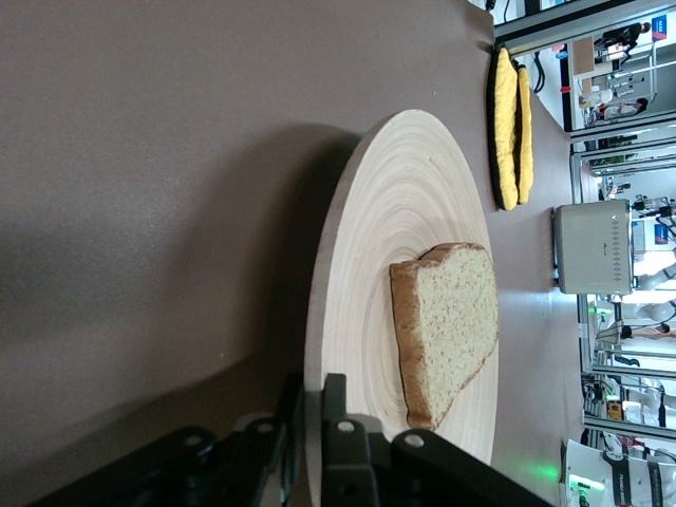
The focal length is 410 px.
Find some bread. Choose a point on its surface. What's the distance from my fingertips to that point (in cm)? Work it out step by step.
Where the fingertips would meet: pixel (315, 412), depth ≈ 16.4 cm
Bread: pixel (445, 293), depth ≈ 29.0 cm
Forward = object depth - fingertip depth = 29.0 - 16.4 = 12.6 cm
Right of the fingertips ≈ 8.4 cm
Down from the fingertips ≈ -3.7 cm
Straight-line distance = √(forward² + right² + down²) = √(12.6² + 8.4² + (-3.7)²) = 15.6 cm
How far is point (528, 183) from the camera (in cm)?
67.9
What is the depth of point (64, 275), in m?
0.128
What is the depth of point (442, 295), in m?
0.286
